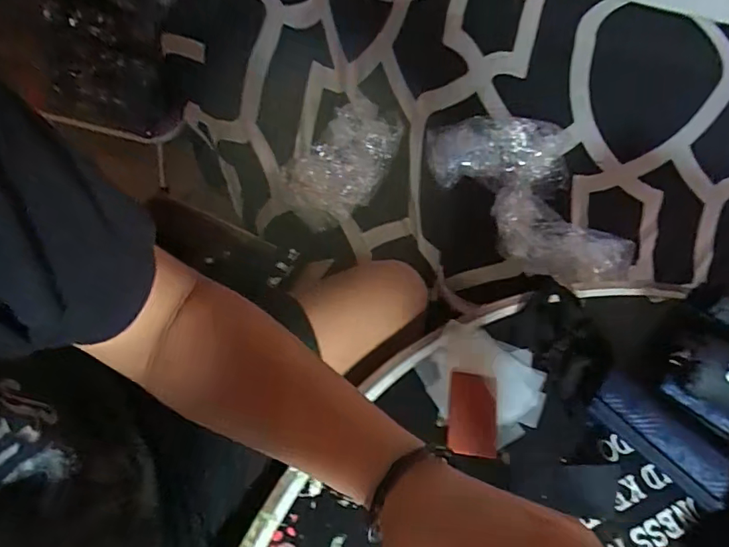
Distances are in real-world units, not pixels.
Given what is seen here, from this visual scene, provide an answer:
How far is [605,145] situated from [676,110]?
0.16 m

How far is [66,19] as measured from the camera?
1.17 m

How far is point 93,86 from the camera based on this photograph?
1.21m

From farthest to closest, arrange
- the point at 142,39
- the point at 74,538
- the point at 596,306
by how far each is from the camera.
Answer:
1. the point at 142,39
2. the point at 596,306
3. the point at 74,538

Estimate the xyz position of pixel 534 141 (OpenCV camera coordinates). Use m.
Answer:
(0.365, -0.284, 1.027)

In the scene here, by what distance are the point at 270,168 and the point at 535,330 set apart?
26.50 inches

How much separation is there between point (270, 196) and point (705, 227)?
0.95m

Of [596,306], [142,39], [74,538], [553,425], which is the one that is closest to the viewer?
[74,538]

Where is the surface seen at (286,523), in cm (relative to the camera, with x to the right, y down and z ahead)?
(-6.9, 22.6, 45.3)

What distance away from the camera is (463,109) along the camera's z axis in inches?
40.98

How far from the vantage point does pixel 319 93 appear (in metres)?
1.21

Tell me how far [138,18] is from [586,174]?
1.03 metres

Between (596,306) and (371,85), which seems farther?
(371,85)

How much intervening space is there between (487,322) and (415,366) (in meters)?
0.10

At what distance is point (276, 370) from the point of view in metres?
0.33

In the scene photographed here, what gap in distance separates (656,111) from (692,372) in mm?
758

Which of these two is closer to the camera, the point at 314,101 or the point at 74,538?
the point at 74,538

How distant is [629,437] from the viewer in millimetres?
466

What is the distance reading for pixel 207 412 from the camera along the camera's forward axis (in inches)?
13.68

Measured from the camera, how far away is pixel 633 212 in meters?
1.05

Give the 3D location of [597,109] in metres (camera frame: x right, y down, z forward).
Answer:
(0.481, -0.339, 0.979)

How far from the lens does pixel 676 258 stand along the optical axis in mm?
1047

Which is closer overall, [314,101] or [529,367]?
[529,367]
